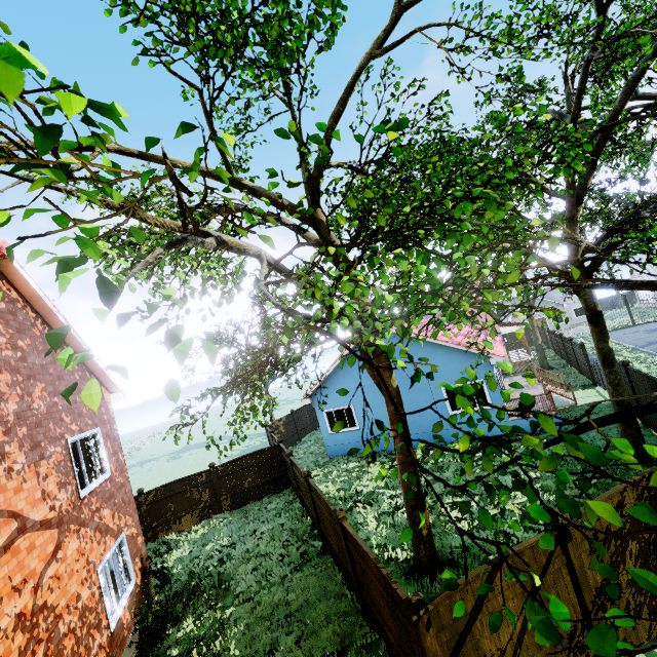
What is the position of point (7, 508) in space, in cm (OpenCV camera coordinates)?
(-517, 290, 529)

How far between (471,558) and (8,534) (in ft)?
32.8

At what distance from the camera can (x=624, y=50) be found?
5.68 m

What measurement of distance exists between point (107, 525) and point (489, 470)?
996 cm

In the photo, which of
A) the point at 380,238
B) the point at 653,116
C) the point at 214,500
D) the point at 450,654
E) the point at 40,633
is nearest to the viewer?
the point at 380,238

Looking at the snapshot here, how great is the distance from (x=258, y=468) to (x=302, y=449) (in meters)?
7.05

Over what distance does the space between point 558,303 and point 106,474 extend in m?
49.9

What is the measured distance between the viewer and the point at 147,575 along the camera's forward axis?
10141 mm

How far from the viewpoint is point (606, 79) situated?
10.9 m

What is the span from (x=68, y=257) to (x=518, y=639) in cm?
722

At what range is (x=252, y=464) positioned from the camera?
53.3 feet

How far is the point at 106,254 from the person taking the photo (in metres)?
5.02

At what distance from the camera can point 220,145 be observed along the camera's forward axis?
72.7 inches

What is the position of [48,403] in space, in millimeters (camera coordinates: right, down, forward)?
(-6171, 1664, 7246)

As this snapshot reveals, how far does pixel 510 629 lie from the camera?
4883mm

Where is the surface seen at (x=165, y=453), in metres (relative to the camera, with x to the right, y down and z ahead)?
(-19.16, 14.69, 38.69)

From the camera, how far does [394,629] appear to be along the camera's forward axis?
5.73m

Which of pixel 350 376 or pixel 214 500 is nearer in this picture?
pixel 214 500

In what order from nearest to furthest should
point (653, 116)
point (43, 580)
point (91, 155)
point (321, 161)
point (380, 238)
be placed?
point (321, 161) < point (380, 238) < point (43, 580) < point (91, 155) < point (653, 116)

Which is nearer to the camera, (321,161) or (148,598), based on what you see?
(321,161)

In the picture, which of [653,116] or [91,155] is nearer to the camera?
[91,155]

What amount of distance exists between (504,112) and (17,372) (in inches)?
365

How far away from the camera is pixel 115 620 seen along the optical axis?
7586 mm
